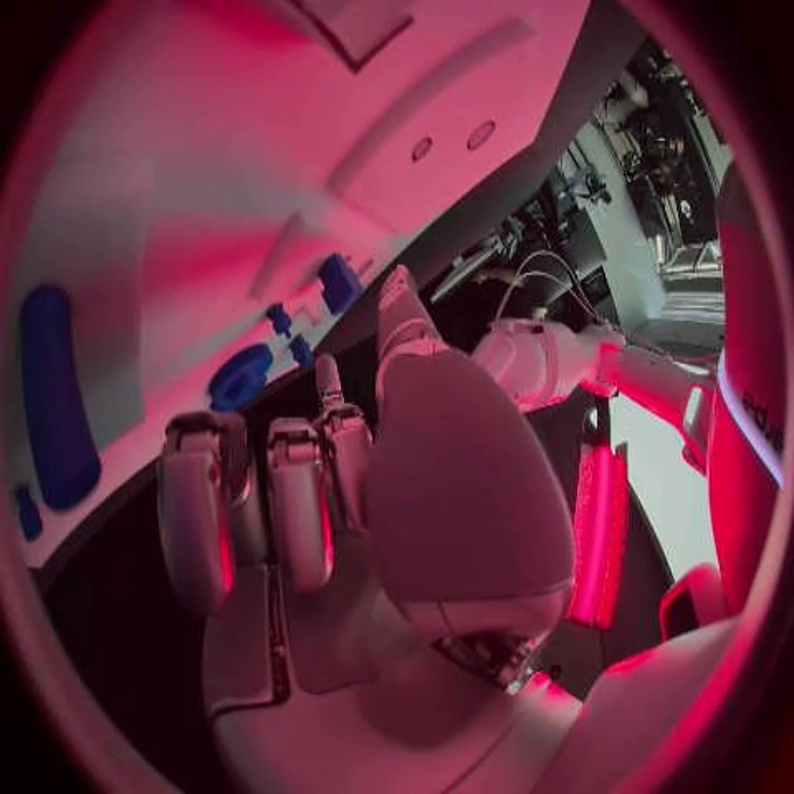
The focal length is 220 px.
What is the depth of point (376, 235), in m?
0.15
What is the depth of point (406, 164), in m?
0.09
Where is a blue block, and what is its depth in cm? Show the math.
Pixel: (343, 288)
Opposite edges: (323, 293), (352, 271)
Apparent size = √((352 - 323)² + (293 - 271)²) = 36 px
True size ≈ 2.1 cm
Distance from the camera = focal length × true size / apparent size = 220 × 2.1 / 36 = 12.8 cm
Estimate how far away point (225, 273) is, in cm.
7.8
